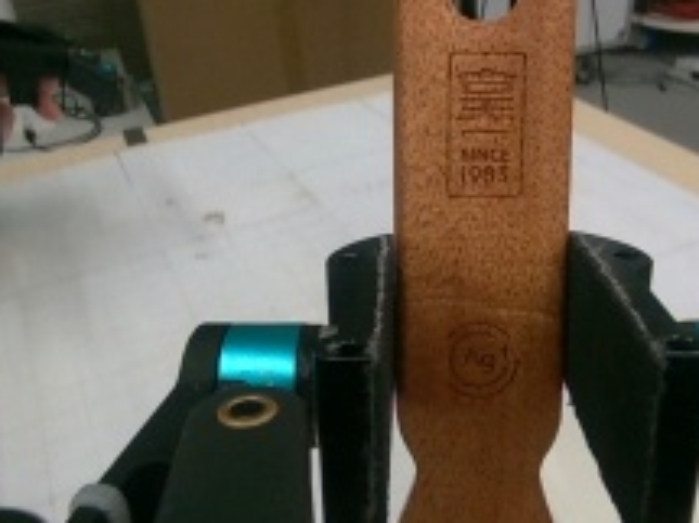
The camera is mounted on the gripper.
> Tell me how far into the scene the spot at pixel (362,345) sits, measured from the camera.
Approx. 0.074 metres.
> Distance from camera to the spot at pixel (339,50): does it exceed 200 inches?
No.
